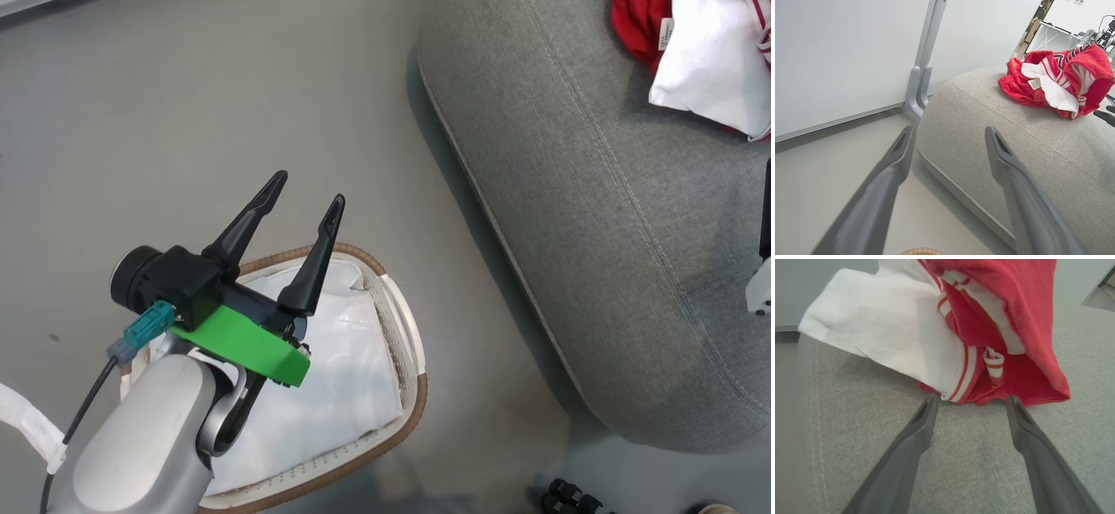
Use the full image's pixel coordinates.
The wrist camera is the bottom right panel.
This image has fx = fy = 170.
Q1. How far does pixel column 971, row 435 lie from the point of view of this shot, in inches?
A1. 5.5 inches

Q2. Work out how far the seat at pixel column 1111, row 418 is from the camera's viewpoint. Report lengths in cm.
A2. 18.5 centimeters

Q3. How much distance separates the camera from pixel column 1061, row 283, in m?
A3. 0.686 meters

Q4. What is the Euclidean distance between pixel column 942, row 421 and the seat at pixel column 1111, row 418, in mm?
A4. 208 millimeters

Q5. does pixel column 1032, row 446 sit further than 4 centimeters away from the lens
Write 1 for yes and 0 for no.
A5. 1

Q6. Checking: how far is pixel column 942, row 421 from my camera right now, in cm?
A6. 14.5 centimeters

